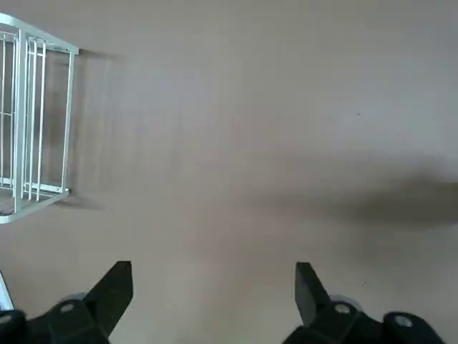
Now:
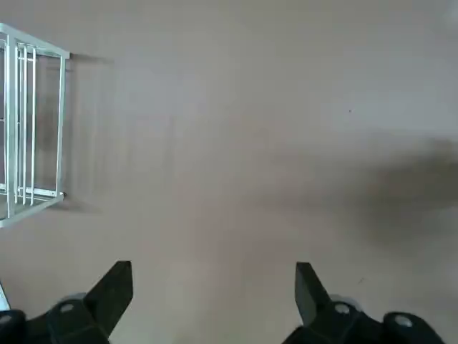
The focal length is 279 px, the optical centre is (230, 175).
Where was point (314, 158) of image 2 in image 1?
[322, 162]
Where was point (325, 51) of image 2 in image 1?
[336, 54]
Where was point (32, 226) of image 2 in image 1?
[36, 222]
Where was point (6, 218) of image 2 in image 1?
[12, 213]
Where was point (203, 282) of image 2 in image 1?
[206, 282]
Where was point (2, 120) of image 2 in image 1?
[10, 114]
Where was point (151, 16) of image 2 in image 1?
[162, 14]
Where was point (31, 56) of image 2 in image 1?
[41, 51]
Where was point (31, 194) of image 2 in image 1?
[37, 190]
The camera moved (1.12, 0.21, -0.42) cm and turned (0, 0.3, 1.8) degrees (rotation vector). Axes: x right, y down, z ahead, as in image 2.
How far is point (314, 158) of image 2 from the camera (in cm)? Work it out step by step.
Same point in image 1: (322, 162)
Lens distortion: small
Without the rotation = (322, 162) rotated by (0, -0.3, -1.8) degrees = (320, 159)
Disparity in x = 320 - 314 = 6 px, too small to triangulate
Depth ≈ 60.5 cm
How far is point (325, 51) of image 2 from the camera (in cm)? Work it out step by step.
Same point in image 1: (336, 54)
Lens distortion: small
Without the rotation = (336, 54) rotated by (0, -0.3, -1.8) degrees = (330, 51)
Disparity in x = 330 - 325 = 5 px, too small to triangulate
Depth ≈ 56.4 cm
